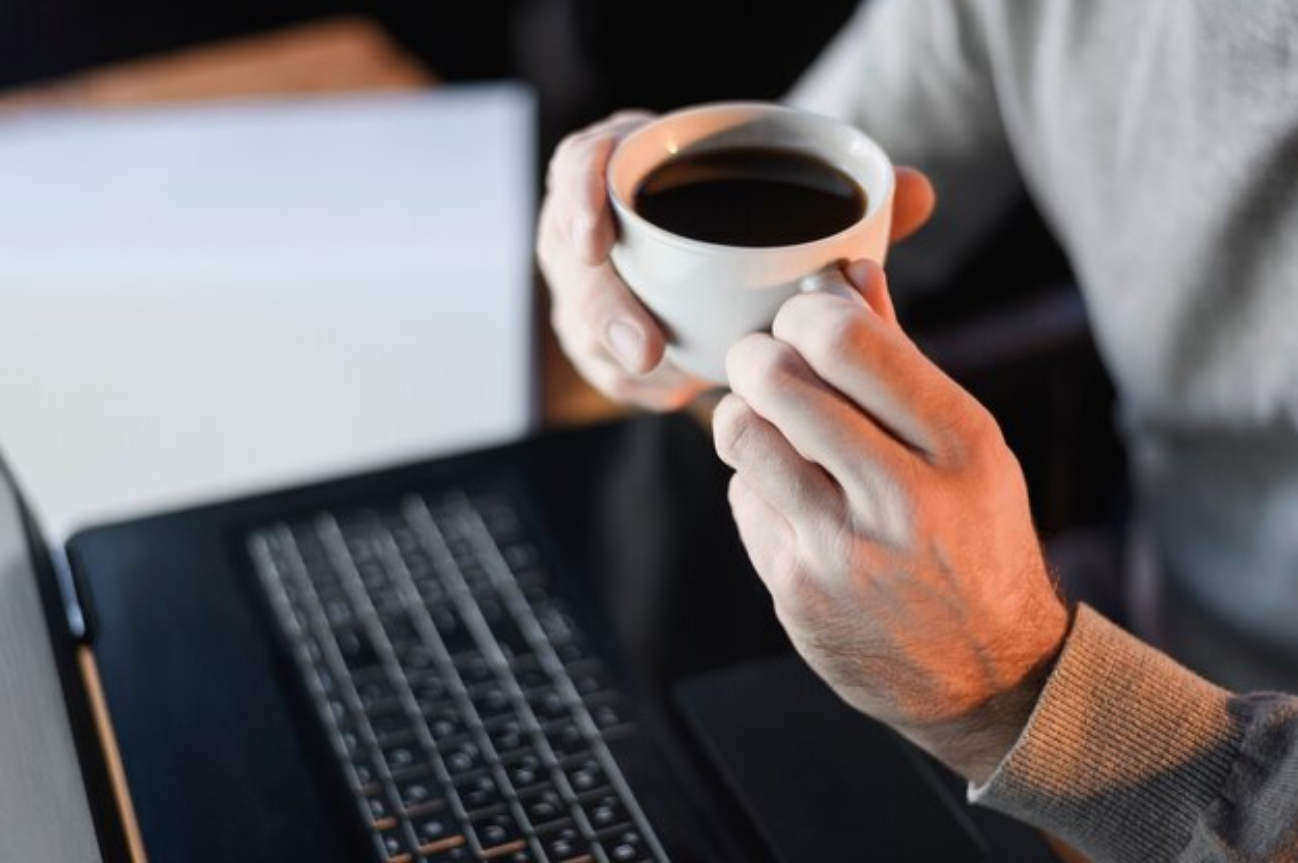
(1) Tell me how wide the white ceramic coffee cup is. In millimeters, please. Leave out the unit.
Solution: 89
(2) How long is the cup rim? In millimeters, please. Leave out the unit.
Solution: 93
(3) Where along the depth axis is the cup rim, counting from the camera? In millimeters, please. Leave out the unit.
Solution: 805
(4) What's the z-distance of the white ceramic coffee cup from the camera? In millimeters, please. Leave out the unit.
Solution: 732
